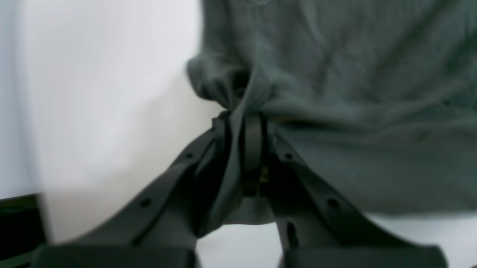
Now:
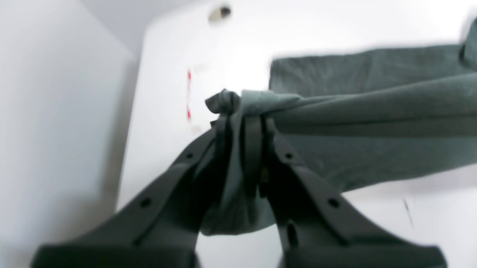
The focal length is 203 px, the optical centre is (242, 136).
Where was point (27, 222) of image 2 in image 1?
out of view
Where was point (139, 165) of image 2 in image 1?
[52, 53]
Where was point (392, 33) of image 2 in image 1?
out of view
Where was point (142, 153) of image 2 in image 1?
[50, 36]
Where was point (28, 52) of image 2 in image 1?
out of view
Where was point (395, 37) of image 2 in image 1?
out of view
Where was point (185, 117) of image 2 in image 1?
out of view
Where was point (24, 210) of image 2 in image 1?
out of view
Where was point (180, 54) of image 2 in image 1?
out of view
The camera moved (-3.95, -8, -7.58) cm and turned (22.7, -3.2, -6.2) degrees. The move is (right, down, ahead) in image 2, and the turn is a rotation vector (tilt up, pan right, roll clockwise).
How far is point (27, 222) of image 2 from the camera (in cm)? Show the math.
In image 1: out of view, so can't triangulate
Estimated depth ≈ 36.2 cm
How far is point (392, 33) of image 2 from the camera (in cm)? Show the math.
In image 1: out of view, so can't triangulate
Estimated depth ≈ 32.0 cm
